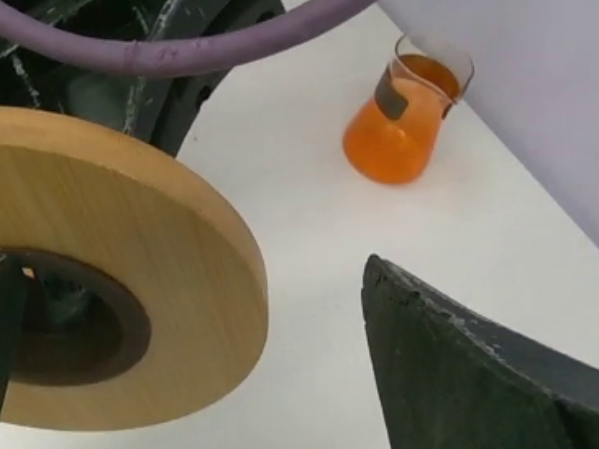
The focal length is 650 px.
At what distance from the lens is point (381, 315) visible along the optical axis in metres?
0.140

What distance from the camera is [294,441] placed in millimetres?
485

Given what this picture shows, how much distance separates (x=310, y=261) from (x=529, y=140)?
294 millimetres

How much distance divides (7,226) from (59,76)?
6.9cm

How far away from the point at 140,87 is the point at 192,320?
66 millimetres

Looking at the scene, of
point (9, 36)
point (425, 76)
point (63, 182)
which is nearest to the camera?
point (63, 182)

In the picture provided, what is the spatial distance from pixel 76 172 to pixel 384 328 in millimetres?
70

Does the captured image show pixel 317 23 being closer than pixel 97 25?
Yes

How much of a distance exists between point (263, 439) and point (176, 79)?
355mm

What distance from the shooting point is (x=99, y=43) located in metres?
0.144

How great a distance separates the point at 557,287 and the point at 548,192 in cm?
12.3

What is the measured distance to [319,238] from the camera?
59.5 cm

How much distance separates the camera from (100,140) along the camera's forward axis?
12.5 cm

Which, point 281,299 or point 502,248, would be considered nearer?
point 281,299

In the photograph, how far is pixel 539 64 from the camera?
0.673m

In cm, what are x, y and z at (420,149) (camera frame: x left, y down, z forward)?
(-11.3, -7.2, 62.9)

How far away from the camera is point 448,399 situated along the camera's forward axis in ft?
0.345

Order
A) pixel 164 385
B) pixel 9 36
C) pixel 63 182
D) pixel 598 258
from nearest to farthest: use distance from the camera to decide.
pixel 63 182, pixel 9 36, pixel 164 385, pixel 598 258

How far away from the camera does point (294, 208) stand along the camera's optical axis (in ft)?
1.994

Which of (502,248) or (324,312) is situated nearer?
(324,312)

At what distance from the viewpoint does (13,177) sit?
12.2 cm

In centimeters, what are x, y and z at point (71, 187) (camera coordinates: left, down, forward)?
(4.6, -0.7, 12.5)

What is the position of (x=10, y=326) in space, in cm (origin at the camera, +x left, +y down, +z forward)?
(6.2, 2.2, 13.2)
